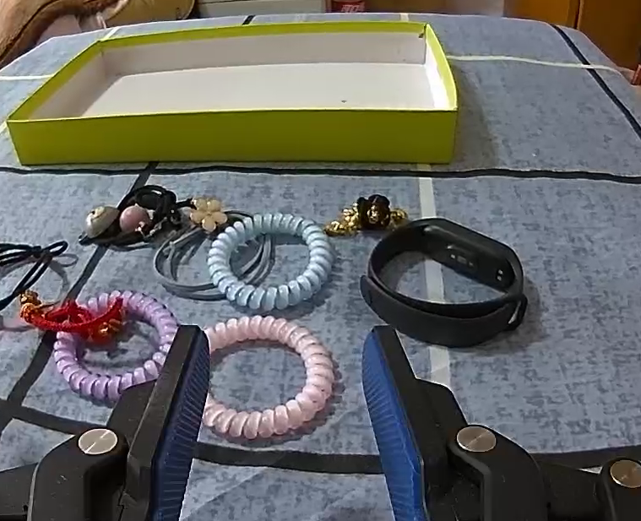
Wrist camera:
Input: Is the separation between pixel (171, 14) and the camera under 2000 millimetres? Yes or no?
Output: yes
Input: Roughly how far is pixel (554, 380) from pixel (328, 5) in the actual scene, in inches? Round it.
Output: 58 inches
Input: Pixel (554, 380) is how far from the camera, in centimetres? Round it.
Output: 17 centimetres
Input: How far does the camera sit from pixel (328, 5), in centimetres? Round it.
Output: 142 centimetres
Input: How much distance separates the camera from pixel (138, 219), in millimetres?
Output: 236 millimetres
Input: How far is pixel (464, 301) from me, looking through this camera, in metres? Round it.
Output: 0.20 metres
